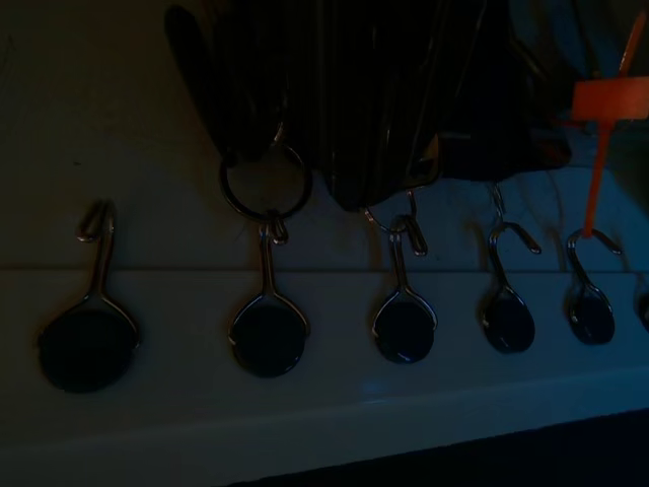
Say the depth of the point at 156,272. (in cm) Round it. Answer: 11
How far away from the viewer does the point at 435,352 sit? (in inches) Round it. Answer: 5
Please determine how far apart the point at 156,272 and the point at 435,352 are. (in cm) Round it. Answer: 9
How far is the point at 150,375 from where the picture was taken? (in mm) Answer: 102
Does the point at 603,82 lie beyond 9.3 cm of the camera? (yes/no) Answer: Yes.
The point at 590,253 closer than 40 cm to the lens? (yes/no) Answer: Yes.
